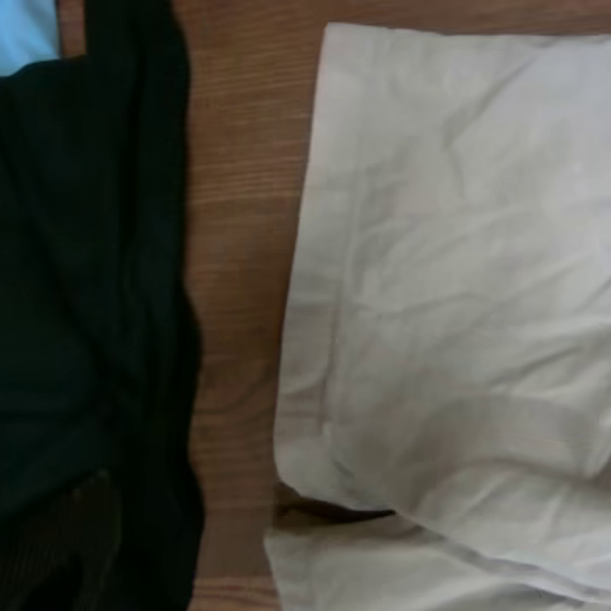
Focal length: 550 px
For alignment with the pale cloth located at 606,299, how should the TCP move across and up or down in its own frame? right 4.6in, down 2.0in
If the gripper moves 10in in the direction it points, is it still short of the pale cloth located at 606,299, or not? no
